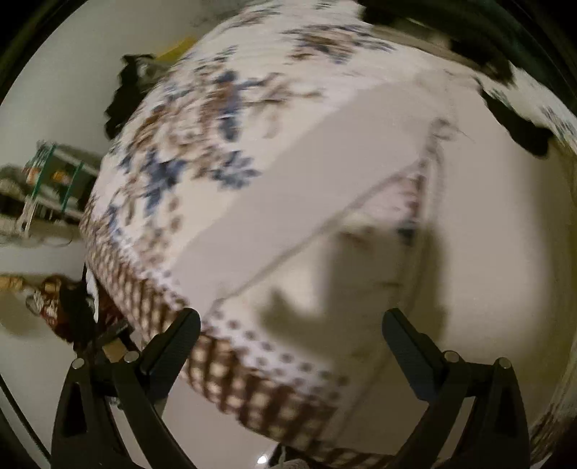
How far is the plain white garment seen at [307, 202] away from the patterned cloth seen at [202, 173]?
About 16.2 centimeters.
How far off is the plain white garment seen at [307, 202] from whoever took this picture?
The plain white garment seen at [307, 202] sits about 22.8 centimeters away.
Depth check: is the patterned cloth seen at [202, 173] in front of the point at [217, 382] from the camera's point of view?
No
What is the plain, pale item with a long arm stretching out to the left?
It looks like a garment with a long sleeve.
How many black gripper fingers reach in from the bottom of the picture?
Two
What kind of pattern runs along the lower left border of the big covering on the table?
It has a brown and white checked pattern.
